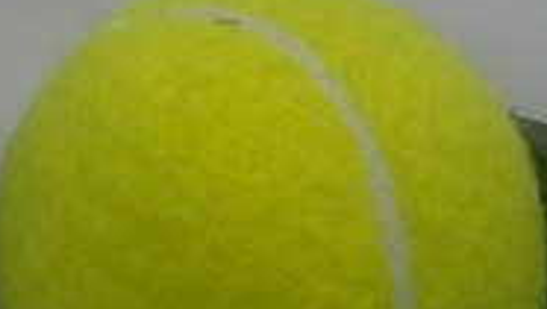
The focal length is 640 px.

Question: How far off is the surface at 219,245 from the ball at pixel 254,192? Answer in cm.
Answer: Approx. 0.5cm.

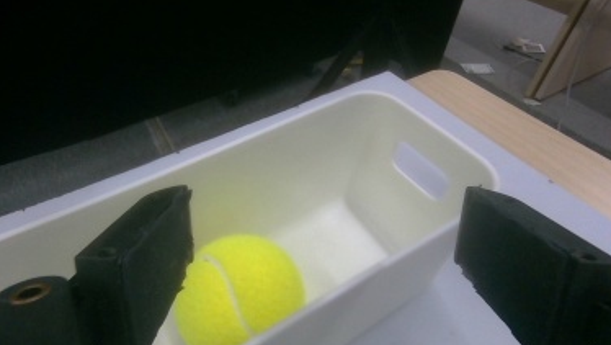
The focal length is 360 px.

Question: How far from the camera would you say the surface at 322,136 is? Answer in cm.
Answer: Approx. 21.5cm.

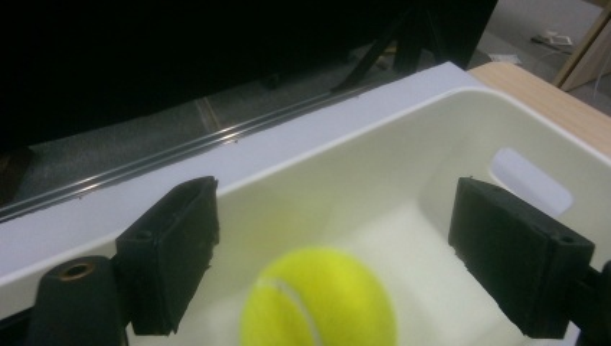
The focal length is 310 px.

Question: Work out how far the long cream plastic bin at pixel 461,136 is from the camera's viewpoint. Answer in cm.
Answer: Approx. 17.6cm.

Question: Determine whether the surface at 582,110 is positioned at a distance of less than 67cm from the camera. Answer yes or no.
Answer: Yes.

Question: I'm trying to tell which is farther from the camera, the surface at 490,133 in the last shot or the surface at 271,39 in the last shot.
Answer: The surface at 271,39 in the last shot.

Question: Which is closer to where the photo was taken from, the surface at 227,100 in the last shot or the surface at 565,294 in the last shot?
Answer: The surface at 565,294 in the last shot.

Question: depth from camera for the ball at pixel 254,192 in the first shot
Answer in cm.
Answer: Approx. 5.3cm.

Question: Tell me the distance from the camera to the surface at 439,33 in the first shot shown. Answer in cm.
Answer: Approx. 15.5cm.

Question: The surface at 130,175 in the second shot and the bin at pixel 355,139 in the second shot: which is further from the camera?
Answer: The surface at 130,175 in the second shot.

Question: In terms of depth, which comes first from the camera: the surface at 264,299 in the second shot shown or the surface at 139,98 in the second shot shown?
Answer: The surface at 264,299 in the second shot shown.

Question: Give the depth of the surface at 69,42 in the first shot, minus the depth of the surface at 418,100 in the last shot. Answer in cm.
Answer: -16.1cm.

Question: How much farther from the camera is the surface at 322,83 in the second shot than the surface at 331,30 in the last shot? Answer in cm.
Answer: 19.3cm.

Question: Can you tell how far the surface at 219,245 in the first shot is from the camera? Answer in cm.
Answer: Approx. 5.3cm.

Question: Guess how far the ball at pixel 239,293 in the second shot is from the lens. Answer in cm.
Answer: Approx. 16.3cm.

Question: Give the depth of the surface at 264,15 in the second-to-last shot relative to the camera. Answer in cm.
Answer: Approx. 115.6cm.

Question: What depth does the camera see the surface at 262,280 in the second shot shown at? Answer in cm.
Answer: Approx. 17.0cm.

